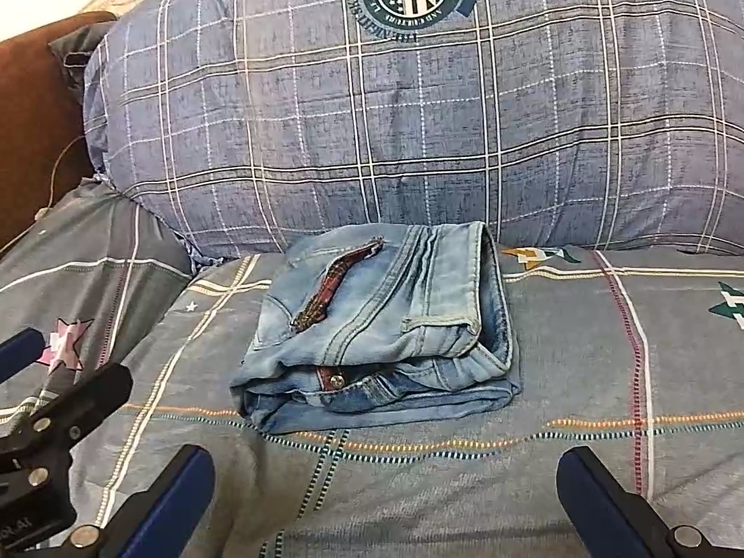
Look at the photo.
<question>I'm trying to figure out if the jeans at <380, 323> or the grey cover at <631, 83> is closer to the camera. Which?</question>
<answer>the jeans</answer>
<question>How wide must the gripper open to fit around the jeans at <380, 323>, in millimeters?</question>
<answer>212 millimeters</answer>
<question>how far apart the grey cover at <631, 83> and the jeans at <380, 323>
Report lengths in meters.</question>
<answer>0.409 meters</answer>
